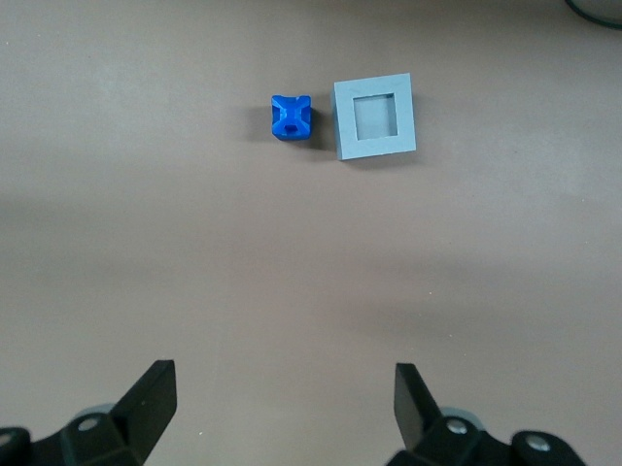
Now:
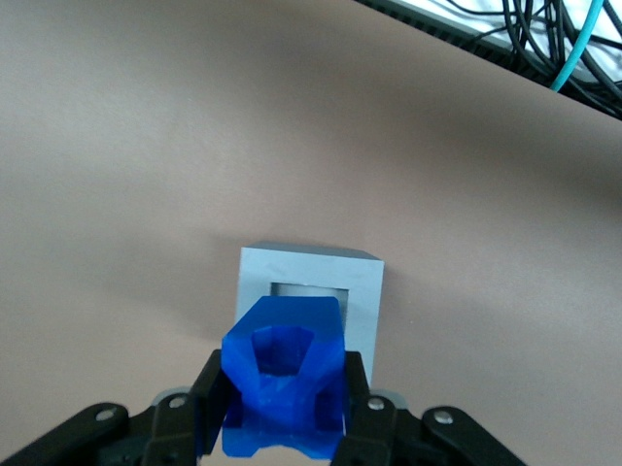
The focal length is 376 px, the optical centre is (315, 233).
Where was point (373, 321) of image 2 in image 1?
[407, 107]
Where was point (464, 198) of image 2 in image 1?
[445, 39]
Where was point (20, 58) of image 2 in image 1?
[161, 14]
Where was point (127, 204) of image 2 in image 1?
[245, 89]
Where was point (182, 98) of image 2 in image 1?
[262, 15]
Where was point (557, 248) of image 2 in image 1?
[508, 57]
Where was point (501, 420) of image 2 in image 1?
[491, 172]
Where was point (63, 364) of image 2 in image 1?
[232, 194]
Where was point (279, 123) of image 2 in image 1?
[324, 17]
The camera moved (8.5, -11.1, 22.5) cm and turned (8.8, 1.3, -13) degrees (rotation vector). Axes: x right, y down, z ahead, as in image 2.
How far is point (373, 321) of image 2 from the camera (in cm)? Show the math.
Match in image 1: (407, 107)
Lens distortion: small
Without the rotation = (407, 107) rotated by (-8.8, -1.3, 13) degrees = (414, 190)
Shift in y = 190 - 321 = -131 px
Pixels from centre = 190 - 233 = -43 px
Depth = (focal length * move down - pixels from centre * move ahead) / shift = (376 * (-11.1) - (-43) * 22.5) / (-131) = (-4173.6 - (-967.5)) / (-131) = -3206.1 / (-131) = 24.5 cm
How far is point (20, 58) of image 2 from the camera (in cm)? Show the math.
Match in image 1: (161, 14)
Lens distortion: small
Without the rotation = (161, 14) rotated by (-8.8, -1.3, 13) degrees = (207, 57)
Shift in x = 207 - 20 = 187 px
Pixels from centre = 207 - 315 = -108 px
Depth = (focal length * move right - pixels from centre * move ahead) / shift = (376 * 8.5 - (-108) * 22.5) / 187 = (3196 - (-2430)) / 187 = 5626 / 187 = 30.1 cm
